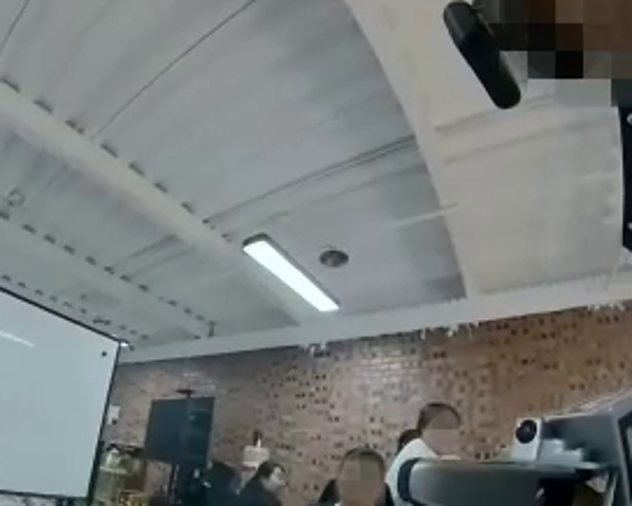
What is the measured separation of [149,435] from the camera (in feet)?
11.536

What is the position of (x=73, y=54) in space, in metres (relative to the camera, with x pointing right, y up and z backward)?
(-1.234, 1.205, -1.597)

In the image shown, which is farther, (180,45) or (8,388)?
(180,45)

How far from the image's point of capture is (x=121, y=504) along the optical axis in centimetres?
319.2

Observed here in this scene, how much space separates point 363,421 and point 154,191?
2874 mm

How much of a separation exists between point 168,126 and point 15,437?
2035 mm

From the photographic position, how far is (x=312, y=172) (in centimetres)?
256.5

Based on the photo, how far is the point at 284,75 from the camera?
1.931 m

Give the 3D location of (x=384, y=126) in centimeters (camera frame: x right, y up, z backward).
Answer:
(43.1, 76.8, -224.7)

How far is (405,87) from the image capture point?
5.932 ft

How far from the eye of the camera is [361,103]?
83.11 inches

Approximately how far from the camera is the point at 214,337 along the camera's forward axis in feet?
15.471

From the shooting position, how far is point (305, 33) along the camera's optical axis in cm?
174.3

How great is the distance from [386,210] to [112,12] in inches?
88.52

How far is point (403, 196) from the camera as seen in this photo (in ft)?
9.091

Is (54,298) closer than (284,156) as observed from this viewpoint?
No

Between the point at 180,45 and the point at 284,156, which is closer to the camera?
the point at 180,45

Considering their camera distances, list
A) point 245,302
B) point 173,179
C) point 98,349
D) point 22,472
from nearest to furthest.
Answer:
point 22,472 < point 98,349 < point 173,179 < point 245,302

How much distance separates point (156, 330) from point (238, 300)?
168.7 centimetres

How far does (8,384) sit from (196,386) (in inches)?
139.34

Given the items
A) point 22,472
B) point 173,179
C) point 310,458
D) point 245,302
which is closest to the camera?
point 22,472

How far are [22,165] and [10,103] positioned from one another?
793mm

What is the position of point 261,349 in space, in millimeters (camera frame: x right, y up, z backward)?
(-650, -1199, -4273)
